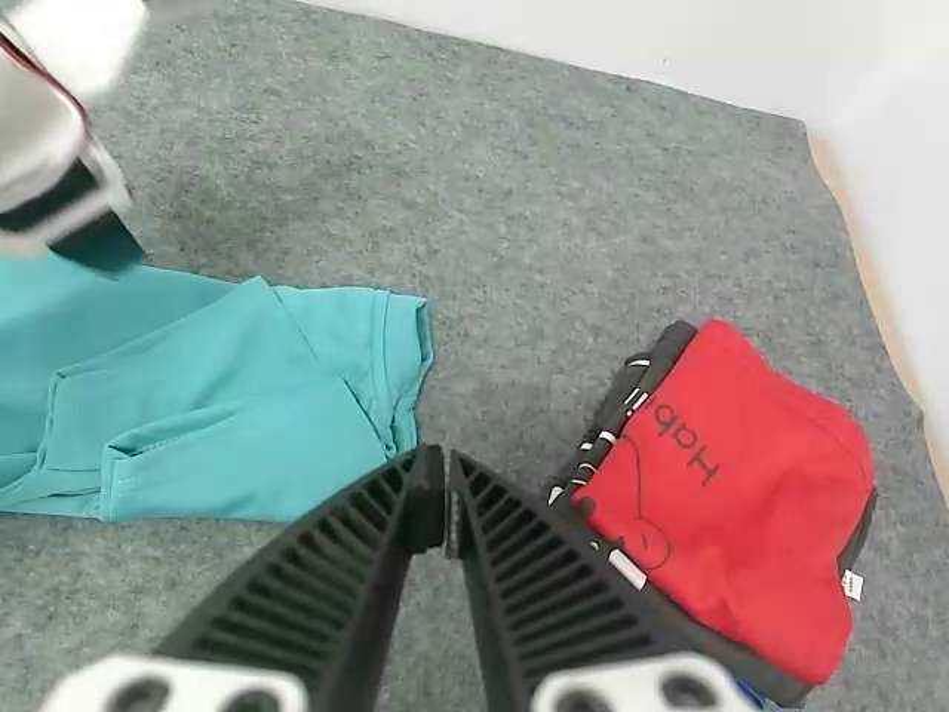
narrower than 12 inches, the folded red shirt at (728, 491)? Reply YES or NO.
YES.
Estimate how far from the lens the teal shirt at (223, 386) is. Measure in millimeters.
~330 millimeters.
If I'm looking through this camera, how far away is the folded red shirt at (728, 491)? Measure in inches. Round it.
~14 inches.
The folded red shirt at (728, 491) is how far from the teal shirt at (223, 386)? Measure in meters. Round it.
~0.27 meters.
